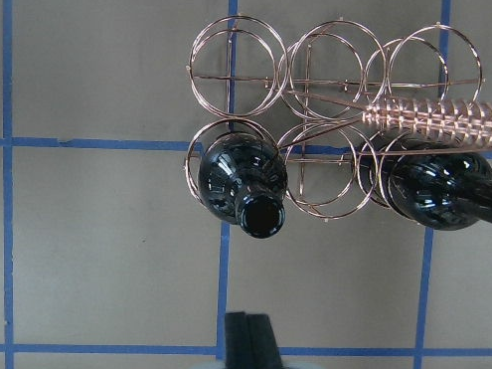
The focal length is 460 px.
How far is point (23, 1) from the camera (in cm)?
49.6
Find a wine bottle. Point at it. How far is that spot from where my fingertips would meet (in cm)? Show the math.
Where the fingertips would meet: pixel (245, 338), depth ≈ 16.0 cm
Wine bottle: pixel (242, 169), depth ≈ 34.3 cm
Forward = object depth − fingertip depth = 34.3 − 16.0 = 18.3 cm
Right of the fingertips ≈ 1.1 cm
Down from the fingertips ≈ -6.0 cm
Total distance = √(forward² + right² + down²) = √(18.3² + 1.1² + (-6.0)²) = 19.3 cm
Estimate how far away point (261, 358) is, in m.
0.126
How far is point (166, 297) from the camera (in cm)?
53.6
